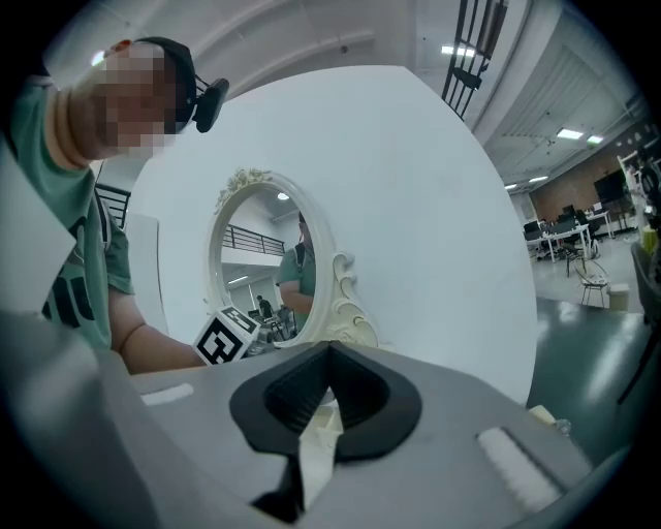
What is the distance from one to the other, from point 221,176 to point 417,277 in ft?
2.678

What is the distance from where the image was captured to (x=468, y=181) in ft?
1.191

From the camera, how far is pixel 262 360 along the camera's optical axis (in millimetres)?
75

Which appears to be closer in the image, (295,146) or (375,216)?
(375,216)

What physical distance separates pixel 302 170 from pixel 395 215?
32.4 centimetres

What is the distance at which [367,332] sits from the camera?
38.3 cm

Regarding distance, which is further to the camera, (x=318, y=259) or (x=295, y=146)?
(x=295, y=146)

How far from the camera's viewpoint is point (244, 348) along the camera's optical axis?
0.157 metres

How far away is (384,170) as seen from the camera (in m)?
0.414

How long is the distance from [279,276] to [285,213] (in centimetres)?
21.1

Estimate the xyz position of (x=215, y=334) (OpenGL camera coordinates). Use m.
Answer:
(-0.146, -0.089, -0.160)

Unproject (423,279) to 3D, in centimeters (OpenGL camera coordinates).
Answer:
(25.0, -4.4, -38.5)

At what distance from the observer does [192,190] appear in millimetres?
560

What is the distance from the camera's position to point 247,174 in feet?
1.510

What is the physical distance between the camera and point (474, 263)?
1.165 feet

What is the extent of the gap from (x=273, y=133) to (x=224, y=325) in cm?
68.7

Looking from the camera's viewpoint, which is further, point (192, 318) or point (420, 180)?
point (192, 318)
